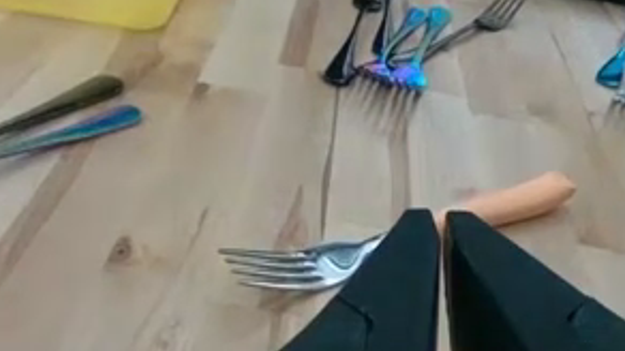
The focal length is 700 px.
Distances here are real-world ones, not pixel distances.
Input: For the log: distance between pixel x=531, y=60 and pixel x=349, y=247? Roughly is fine.
Output: Around 29 cm.
Input: From the camera's point of view, which is nearer: pixel x=349, y=247 or pixel x=386, y=84?
Output: Pixel x=349, y=247.
Input: What's the distance to pixel x=531, y=60 from the camera position? Roughly is fine.
Output: Around 54 cm.
Input: For this image, determine the depth of pixel x=193, y=215. Roughly is fine.
Output: Around 33 cm.
Input: does pixel x=382, y=41 sit further than 23 cm away from the lens
Reply YES or NO.
Output: YES.
Input: what is distance of pixel x=450, y=16 to the camera
Roughly is fine.
Output: Around 59 cm.
Input: How far away from the viewer does pixel x=452, y=172 sit? Roughly is fine.
Output: Around 39 cm.
